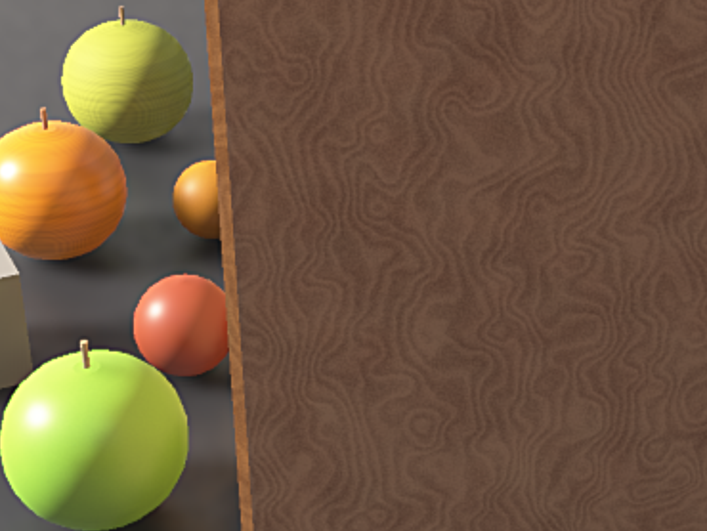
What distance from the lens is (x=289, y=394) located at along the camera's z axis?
16.32 inches

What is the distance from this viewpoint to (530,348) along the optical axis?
415 mm

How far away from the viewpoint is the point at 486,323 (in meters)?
0.410

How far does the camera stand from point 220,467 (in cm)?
57.4

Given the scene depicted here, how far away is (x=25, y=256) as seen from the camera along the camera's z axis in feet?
2.423

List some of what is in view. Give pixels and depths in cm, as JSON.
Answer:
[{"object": "ball", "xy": [182, 325], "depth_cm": 60.8}]

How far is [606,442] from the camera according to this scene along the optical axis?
431 millimetres

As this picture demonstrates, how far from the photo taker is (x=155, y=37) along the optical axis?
0.839 metres

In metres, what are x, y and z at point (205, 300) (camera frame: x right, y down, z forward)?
(-0.061, 0.015, 0.614)

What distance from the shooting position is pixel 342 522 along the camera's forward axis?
0.436 m

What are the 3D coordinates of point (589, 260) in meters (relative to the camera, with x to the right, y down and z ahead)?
(0.065, -0.001, 0.403)
